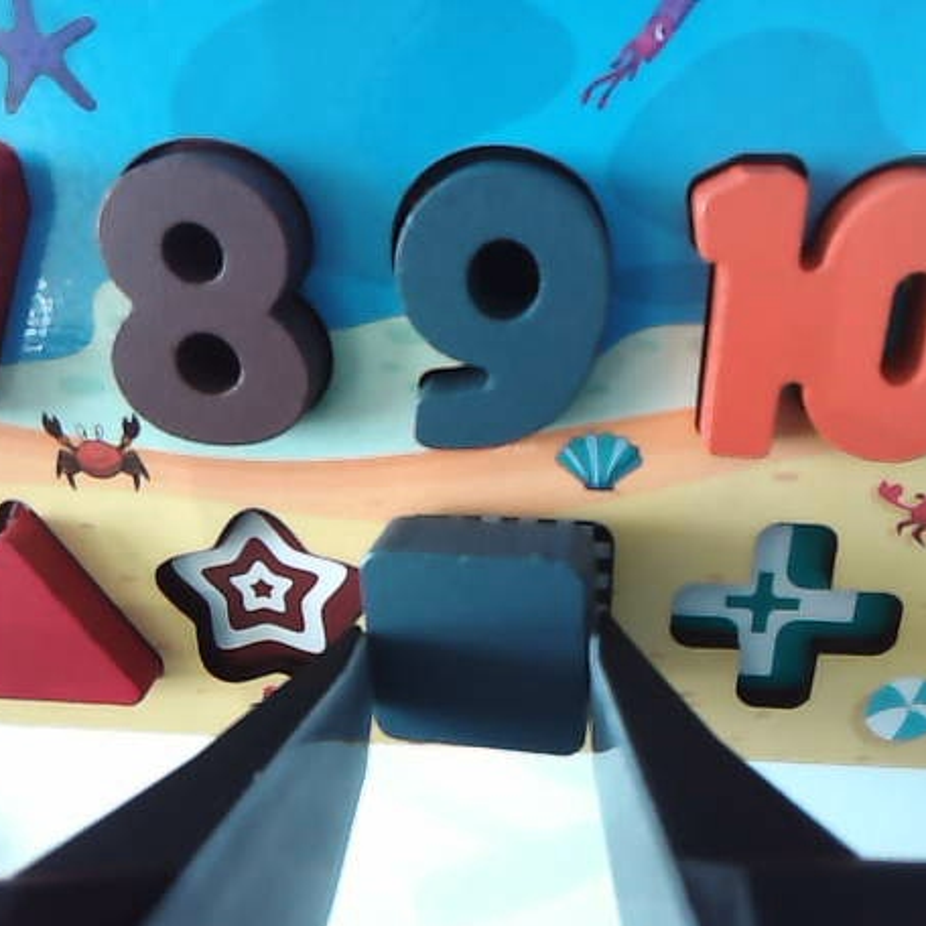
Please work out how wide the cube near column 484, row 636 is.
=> 30 millimetres
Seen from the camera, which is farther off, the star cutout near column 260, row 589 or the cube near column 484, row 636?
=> the star cutout
